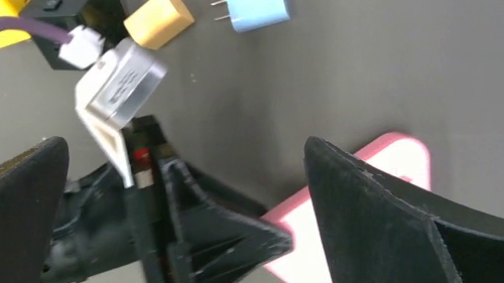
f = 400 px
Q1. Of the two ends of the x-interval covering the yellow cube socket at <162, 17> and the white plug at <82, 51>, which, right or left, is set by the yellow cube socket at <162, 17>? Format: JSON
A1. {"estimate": "right"}

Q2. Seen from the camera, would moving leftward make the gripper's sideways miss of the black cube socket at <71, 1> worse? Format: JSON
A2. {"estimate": "no"}

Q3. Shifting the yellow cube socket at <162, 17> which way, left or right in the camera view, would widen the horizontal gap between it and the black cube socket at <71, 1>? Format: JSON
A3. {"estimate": "right"}

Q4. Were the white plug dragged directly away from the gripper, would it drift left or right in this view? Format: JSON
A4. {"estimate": "left"}

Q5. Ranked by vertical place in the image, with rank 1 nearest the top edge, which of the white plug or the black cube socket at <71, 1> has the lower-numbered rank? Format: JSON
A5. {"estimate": "the black cube socket"}

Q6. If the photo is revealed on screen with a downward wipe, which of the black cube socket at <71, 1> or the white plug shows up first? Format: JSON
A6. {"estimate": "the black cube socket"}

